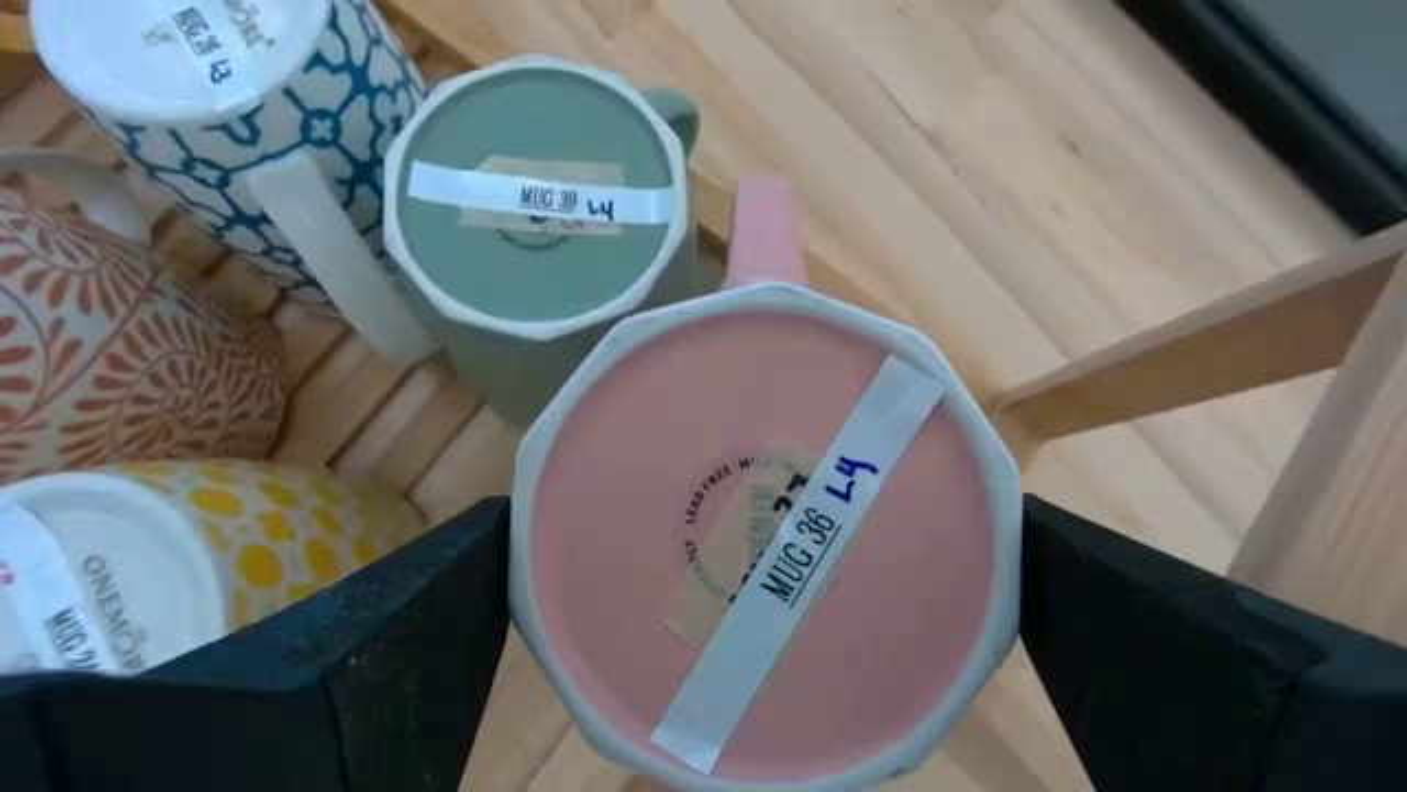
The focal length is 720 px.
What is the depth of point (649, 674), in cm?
9.4
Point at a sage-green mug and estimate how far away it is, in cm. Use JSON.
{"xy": [539, 210], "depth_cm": 15.8}
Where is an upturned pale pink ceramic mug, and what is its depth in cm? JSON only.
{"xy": [768, 548], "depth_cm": 9.8}
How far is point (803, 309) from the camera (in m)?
0.100
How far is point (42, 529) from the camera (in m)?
0.138
